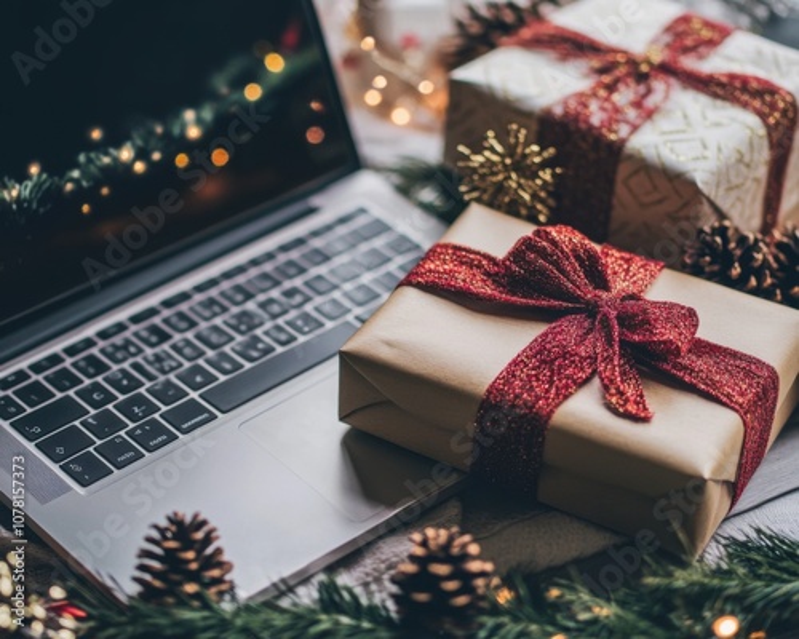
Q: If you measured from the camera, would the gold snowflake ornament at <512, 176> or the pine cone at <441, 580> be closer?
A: pine cone
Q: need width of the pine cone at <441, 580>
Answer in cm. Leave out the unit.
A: 4
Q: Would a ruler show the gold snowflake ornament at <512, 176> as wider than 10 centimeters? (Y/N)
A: N
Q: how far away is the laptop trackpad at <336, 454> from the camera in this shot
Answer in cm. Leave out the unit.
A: 84
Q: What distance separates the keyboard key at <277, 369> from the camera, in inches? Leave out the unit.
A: 35
